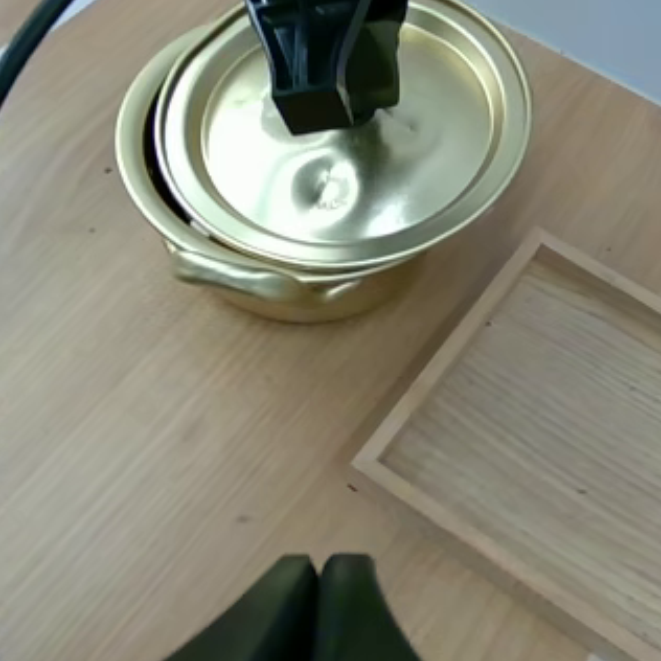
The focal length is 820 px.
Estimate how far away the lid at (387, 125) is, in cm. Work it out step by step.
Physical size ≈ 16.6 cm
Edge pixels: (160, 156), (529, 107)
Apparent size = √((529 - 160)² + (156 - 107)²) = 372 px
Depth = focal length · physical size / apparent size = 820 · 16.6 / 372 = 36.6 cm
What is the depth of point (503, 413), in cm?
38.0
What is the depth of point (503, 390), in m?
0.386
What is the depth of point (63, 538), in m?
0.343
